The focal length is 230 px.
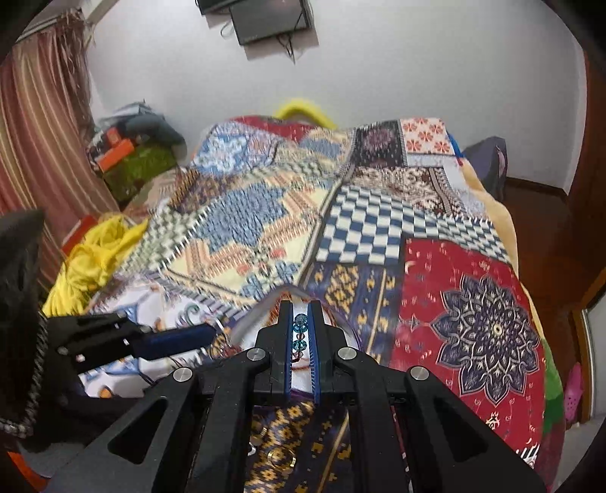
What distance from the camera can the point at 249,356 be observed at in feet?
0.255

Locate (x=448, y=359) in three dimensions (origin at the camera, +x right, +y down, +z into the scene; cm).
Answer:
(11.0, 7.8, 12.8)

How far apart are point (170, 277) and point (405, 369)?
263 millimetres

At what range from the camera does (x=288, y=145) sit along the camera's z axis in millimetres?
527

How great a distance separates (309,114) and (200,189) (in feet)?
3.138

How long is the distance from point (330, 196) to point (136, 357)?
267 millimetres

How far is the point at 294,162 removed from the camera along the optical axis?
1.515 feet

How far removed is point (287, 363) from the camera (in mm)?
78

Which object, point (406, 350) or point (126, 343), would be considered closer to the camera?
point (126, 343)

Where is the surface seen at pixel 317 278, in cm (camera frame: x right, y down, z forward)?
(2.1, 2.6, 22.0)

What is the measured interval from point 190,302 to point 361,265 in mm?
178

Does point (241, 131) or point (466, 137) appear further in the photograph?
point (466, 137)

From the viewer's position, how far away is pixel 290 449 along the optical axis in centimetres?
11.4

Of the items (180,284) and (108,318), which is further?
(180,284)

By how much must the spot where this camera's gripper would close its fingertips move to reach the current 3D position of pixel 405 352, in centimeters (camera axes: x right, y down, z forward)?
(7.9, 3.8, 1.7)

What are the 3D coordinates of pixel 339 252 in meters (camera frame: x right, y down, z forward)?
(0.045, 0.001, 0.237)

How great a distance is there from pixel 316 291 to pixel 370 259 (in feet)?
0.198

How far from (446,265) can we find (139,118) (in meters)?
1.813

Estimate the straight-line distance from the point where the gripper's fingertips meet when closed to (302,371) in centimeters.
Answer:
4.3

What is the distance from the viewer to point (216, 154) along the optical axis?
543 mm

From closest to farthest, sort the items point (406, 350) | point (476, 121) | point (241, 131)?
point (406, 350) → point (241, 131) → point (476, 121)

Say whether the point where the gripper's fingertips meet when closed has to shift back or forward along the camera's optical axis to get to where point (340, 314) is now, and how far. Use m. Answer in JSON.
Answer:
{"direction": "forward", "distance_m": 0.055}

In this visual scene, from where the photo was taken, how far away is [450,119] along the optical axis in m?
0.943

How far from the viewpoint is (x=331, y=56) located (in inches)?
35.31

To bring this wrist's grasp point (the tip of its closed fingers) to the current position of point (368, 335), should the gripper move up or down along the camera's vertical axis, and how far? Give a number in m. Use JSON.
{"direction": "down", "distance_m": 0.029}

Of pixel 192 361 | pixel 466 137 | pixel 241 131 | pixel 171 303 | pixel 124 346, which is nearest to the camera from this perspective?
pixel 124 346

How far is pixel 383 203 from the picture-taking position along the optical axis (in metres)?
0.277
